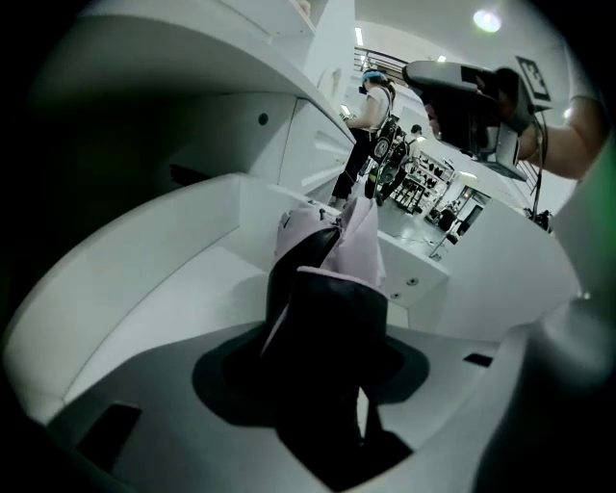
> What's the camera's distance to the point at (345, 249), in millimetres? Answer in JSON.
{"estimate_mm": 93}
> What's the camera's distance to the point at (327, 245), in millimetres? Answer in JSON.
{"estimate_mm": 98}
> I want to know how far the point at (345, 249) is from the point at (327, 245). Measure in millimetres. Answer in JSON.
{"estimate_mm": 12}
